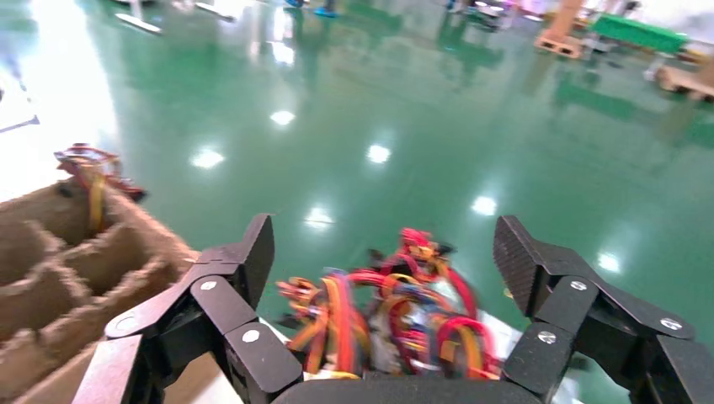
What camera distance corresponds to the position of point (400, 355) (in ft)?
0.945

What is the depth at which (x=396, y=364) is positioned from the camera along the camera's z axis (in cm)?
28.7

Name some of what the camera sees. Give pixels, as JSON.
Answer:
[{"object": "wires", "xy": [387, 312]}]
